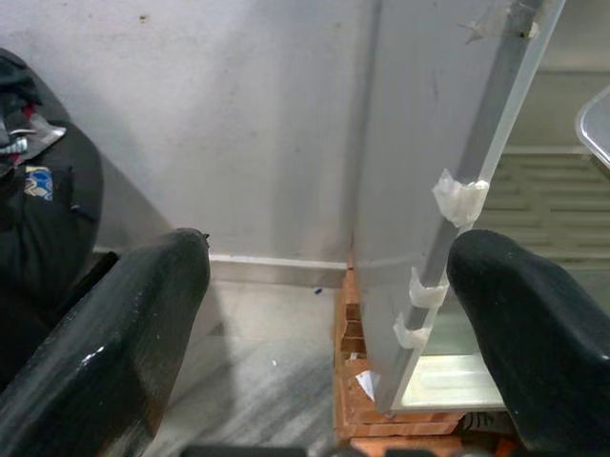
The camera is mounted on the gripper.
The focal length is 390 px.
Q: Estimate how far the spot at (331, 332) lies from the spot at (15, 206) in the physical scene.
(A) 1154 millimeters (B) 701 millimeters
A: B
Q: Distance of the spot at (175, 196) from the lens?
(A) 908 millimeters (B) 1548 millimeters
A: A
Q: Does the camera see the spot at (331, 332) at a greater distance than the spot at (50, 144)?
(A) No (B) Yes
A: B
